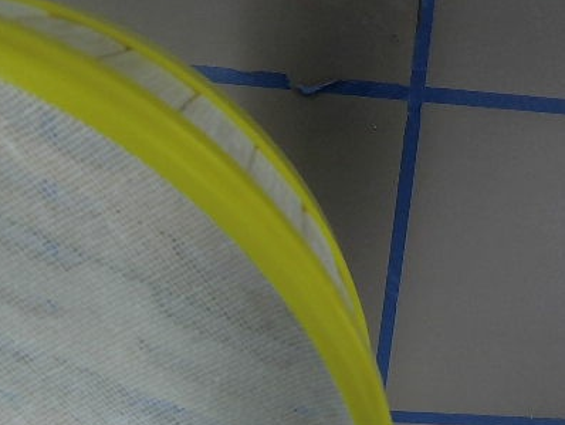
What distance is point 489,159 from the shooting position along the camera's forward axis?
448mm

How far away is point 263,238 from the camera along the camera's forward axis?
0.414 feet

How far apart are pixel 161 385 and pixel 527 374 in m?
0.382

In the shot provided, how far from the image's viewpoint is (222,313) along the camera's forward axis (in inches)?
6.55

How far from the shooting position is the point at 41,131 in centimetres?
15.6

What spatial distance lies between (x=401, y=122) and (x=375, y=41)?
0.055 meters

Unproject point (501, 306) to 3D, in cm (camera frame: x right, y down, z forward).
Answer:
(16.1, 6.8, 47.1)

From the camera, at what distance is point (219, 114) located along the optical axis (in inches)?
5.96

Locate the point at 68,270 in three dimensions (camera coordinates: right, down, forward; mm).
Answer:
(-53, 15, 169)

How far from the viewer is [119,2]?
432 millimetres

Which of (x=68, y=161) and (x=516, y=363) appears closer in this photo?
(x=68, y=161)

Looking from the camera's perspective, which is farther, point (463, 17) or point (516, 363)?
point (516, 363)

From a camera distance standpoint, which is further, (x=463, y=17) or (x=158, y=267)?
(x=463, y=17)

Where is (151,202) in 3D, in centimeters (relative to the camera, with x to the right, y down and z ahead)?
(-3.1, -0.2, 15.8)

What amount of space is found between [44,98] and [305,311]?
6.1 cm

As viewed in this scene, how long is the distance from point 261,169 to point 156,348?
6.1 cm

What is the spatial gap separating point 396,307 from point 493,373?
0.304 feet

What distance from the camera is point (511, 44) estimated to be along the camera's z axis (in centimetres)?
43.2

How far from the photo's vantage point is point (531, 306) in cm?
47.0

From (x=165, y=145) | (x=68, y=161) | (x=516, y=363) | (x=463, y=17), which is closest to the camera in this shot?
(x=165, y=145)

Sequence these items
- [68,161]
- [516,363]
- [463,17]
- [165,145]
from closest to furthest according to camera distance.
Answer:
1. [165,145]
2. [68,161]
3. [463,17]
4. [516,363]

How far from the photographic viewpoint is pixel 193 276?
16.4 centimetres

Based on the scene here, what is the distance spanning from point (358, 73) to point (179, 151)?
0.333m
